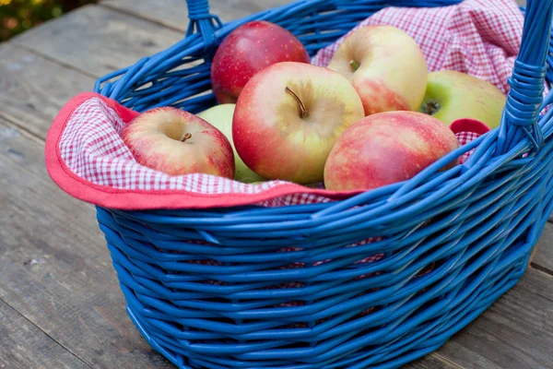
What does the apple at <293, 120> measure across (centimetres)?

8.0

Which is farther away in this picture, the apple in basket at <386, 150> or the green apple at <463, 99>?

green apple

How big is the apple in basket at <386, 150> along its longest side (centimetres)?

7.7

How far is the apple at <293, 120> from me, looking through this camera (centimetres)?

63.5

